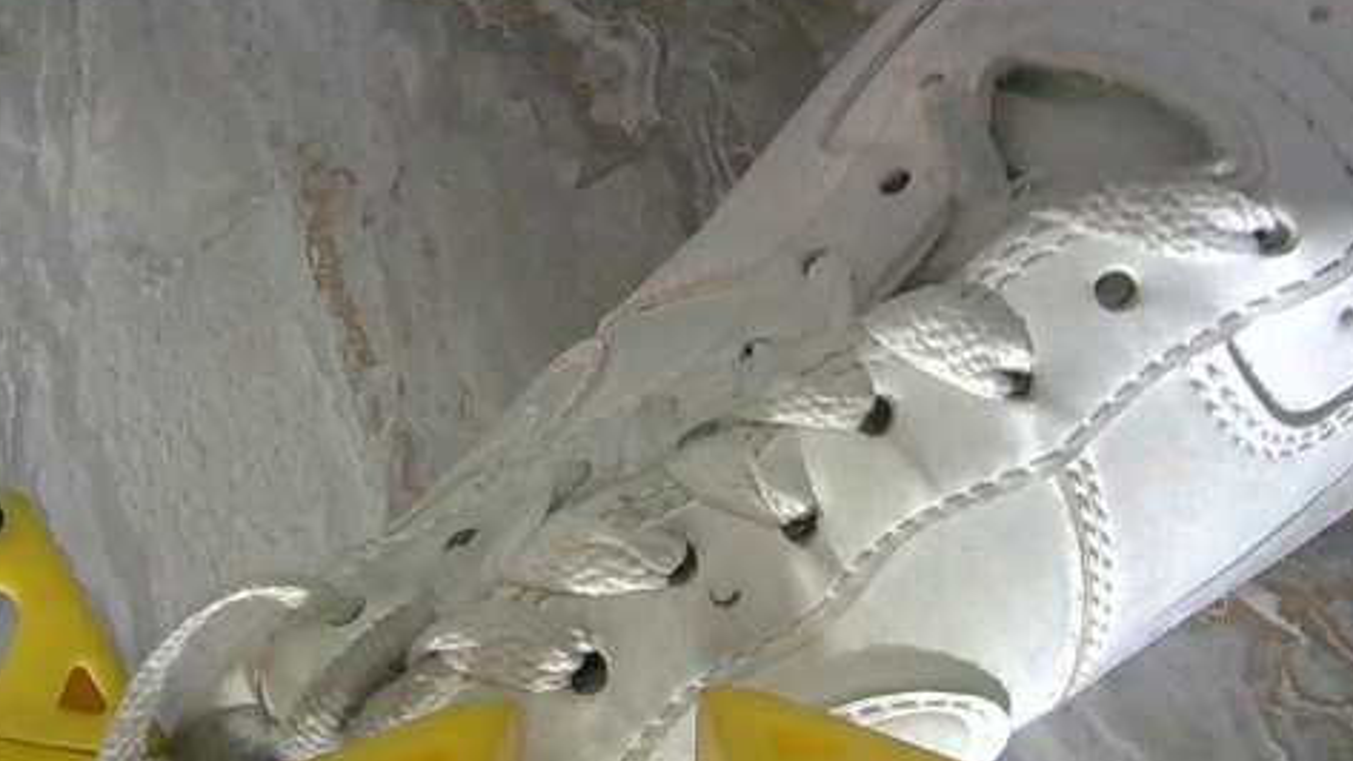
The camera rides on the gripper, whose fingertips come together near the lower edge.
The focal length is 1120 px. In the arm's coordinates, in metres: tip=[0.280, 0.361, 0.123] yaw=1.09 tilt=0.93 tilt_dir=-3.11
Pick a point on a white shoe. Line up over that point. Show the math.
White shoe: at (1114, 270)
Going straight down, the gripper lands at: (680, 745)
Offset right in the image ≈ 0.041 m
Offset up in the image ≈ 0.043 m
Image right, in the arm's axes = (cos(yaw), sin(yaw)) = (cos(1.09), sin(1.09)) = (0.462, 0.887)
Image up, in the arm's axes = (-sin(yaw), cos(yaw)) = (-0.887, 0.462)
Move = offset right · image right + offset up · image up = 0.041 · (0.462, 0.887) + 0.043 · (-0.887, 0.462) = (-0.019, 0.056) m
Goal = tip + move = (0.280, 0.361) + (-0.019, 0.056) = (0.261, 0.417) m
Distance to move = √((-0.019)² + 0.056²) = 0.059 m
Lined up to begin with (within 0.02 m)? 0.059 ≥ 0.02, so no
